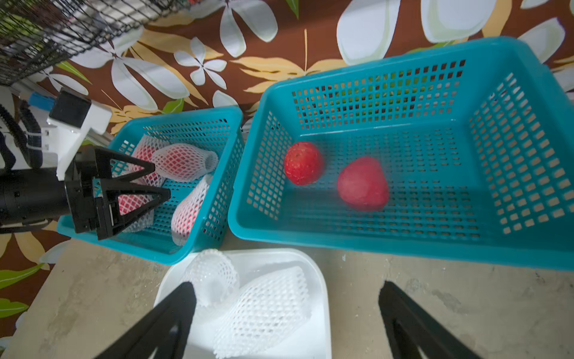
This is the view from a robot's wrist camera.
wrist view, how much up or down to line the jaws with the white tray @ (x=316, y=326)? 19.1 cm down
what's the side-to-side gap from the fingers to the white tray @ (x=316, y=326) 3.9 cm right
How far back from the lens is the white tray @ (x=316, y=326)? 26.4 cm
